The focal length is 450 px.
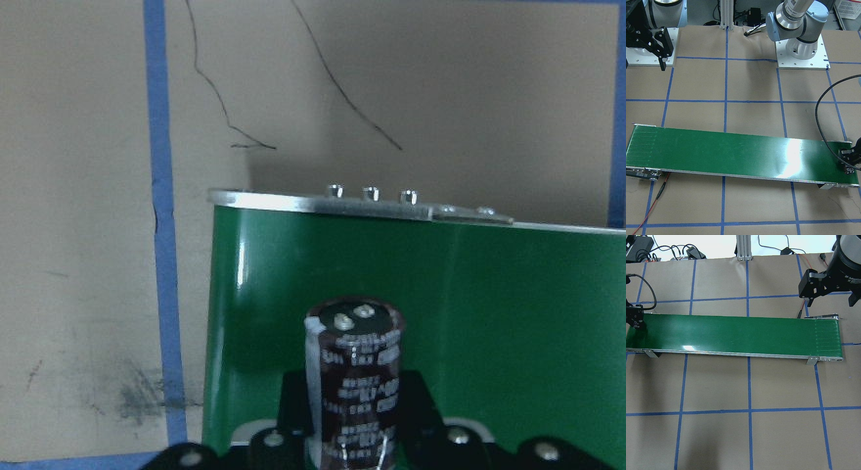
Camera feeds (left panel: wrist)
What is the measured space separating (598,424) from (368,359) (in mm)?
131

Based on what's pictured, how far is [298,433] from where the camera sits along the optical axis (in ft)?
0.391

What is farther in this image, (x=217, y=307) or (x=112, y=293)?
(x=112, y=293)

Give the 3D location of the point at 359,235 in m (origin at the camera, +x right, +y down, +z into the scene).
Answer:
(0.016, 0.001, 0.171)

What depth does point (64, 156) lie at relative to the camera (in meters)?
0.223

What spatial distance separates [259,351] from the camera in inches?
6.77

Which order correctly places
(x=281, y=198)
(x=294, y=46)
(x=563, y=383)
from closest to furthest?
1. (x=281, y=198)
2. (x=563, y=383)
3. (x=294, y=46)

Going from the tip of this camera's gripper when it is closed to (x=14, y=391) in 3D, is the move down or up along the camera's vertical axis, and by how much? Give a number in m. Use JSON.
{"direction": "down", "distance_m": 0.023}

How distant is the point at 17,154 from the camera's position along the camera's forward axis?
0.221m

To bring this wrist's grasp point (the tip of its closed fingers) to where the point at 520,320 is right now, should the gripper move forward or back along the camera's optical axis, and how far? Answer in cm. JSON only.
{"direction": "forward", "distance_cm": 2.2}

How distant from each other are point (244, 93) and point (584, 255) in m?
0.171

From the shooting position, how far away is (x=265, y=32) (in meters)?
0.226

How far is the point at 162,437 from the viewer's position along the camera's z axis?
243 mm

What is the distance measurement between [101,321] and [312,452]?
0.145 meters

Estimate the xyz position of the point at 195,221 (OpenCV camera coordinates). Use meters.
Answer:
(-0.062, -0.007, 0.232)

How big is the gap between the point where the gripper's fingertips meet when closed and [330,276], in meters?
0.044

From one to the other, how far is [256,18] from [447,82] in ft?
0.338

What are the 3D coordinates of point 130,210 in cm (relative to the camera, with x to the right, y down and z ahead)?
(-9.4, -1.2, 22.9)

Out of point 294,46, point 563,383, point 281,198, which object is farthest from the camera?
point 294,46

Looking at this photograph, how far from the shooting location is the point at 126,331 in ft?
0.771

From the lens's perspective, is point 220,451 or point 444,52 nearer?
point 220,451

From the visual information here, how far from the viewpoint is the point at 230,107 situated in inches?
8.98

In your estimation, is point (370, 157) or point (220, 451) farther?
point (370, 157)

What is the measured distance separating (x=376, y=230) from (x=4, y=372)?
0.206 metres

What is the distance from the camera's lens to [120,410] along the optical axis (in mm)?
239

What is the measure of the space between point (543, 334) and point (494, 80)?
0.438 feet

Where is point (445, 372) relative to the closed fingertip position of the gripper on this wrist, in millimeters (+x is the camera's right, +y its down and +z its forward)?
(40, -3, 21)
